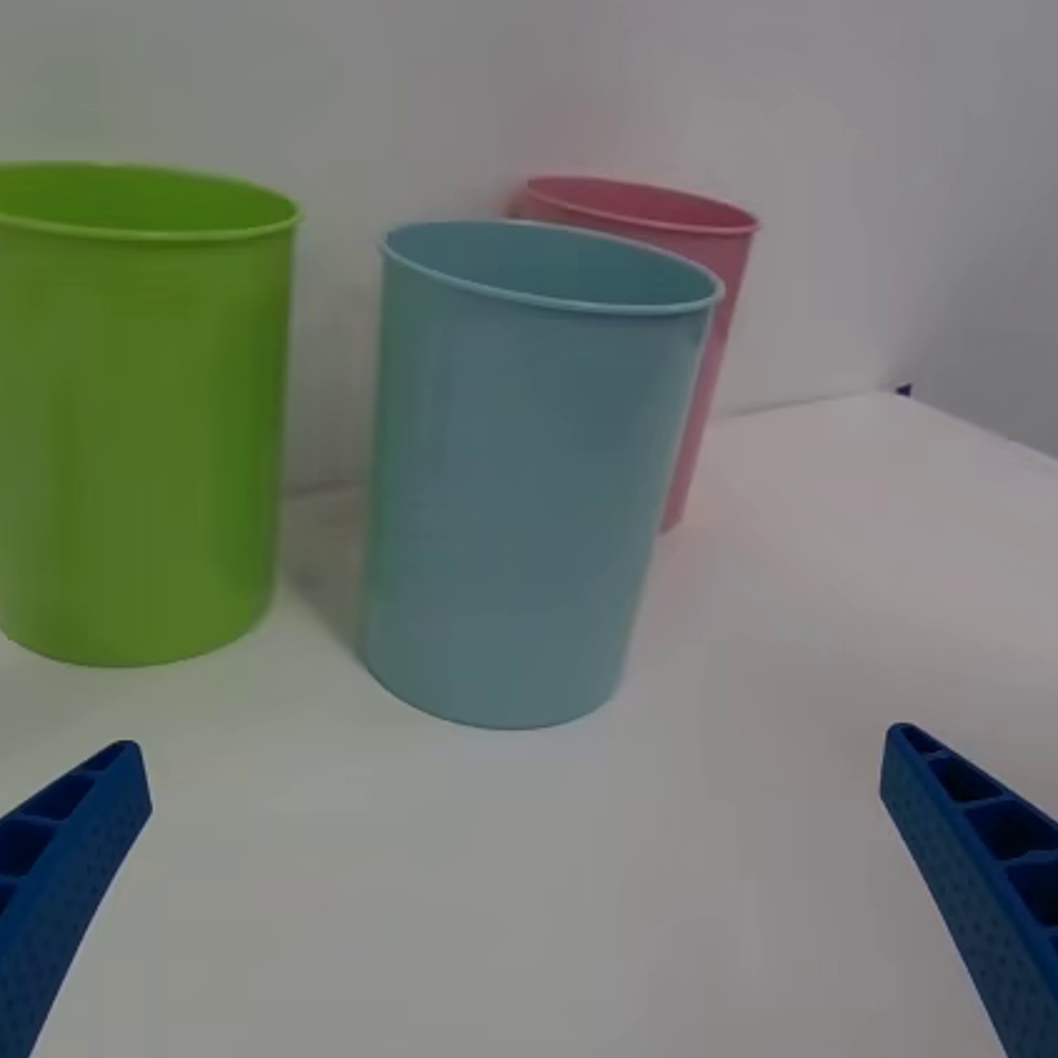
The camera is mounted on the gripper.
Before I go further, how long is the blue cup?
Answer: 0.266 m
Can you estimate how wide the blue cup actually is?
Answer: 0.141 m
